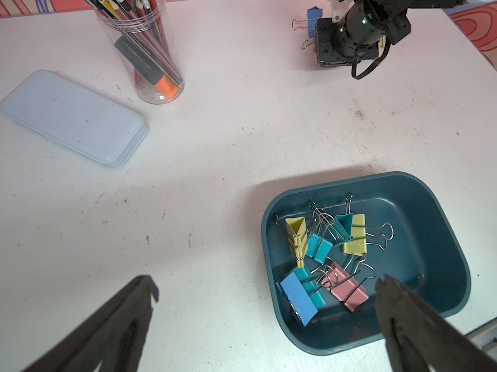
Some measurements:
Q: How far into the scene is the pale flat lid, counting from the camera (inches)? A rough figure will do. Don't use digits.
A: fourteen inches
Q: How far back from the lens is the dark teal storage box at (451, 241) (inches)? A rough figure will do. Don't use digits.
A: twelve inches
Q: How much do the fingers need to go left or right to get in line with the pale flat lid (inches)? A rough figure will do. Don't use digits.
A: left by eleven inches
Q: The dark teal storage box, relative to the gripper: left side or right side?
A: right
